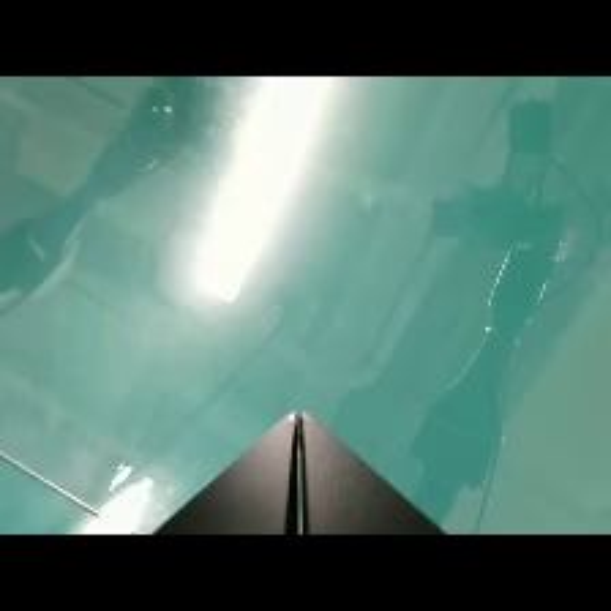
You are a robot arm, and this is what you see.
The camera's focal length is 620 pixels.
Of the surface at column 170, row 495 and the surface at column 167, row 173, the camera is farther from the surface at column 170, row 495.
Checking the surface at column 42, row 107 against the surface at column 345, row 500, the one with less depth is the surface at column 345, row 500.
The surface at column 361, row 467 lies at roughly 0.13 m from the camera.
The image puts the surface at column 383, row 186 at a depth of 0.38 m.
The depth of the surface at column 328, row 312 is 0.42 m.
